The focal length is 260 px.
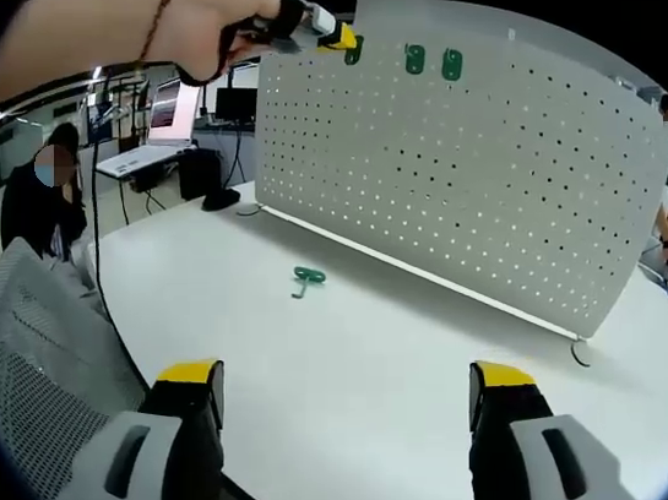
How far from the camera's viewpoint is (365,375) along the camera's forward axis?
236 mm

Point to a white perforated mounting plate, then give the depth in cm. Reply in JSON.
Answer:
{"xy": [511, 174], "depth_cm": 25.7}

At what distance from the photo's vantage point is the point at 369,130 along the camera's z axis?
13.70 inches

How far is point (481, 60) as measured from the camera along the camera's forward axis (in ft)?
0.71

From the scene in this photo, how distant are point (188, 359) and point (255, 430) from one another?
106mm

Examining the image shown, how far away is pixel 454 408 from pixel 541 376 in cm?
14.0

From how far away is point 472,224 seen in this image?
0.32 meters

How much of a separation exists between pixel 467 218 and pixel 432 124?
13.5 cm

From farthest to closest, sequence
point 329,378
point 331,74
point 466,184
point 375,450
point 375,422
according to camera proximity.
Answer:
1. point 331,74
2. point 466,184
3. point 329,378
4. point 375,422
5. point 375,450

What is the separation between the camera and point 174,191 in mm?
2694

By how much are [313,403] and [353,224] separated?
0.970 feet

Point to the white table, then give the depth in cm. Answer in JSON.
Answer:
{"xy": [401, 371], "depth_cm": 24.1}

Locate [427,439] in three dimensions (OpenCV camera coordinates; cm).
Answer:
(8.0, 16.9, 17.3)

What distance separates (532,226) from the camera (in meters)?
0.26

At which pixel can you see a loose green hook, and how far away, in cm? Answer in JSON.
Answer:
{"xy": [308, 278], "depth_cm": 35.7}

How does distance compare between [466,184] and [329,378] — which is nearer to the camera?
[329,378]

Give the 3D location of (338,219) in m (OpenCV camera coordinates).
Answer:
(0.009, -0.052, 0.446)

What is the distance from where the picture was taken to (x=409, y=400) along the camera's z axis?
21.1 cm

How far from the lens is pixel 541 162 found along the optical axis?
0.743 feet

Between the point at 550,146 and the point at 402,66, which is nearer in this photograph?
the point at 550,146
